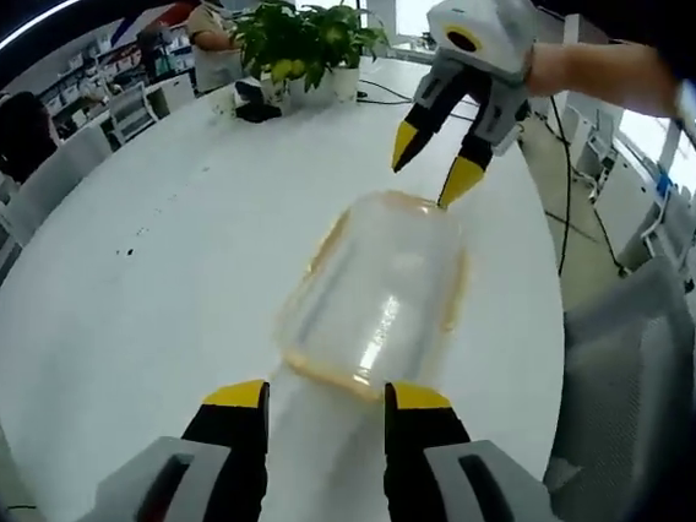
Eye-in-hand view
### Find the distance between the container at 379,298 and the camera. Measure in mm.
255 mm

### Given the table at 148,292 and point 314,441, return the one closer to the camera.
point 314,441

### Which lies at the greater depth: point 162,224 or point 316,56?
point 316,56

### Depth-wise, which is further back, point 336,271 or point 355,355?
point 336,271

### Next, the distance between the container at 379,298 and point 336,271. Measure in mm.
54 mm

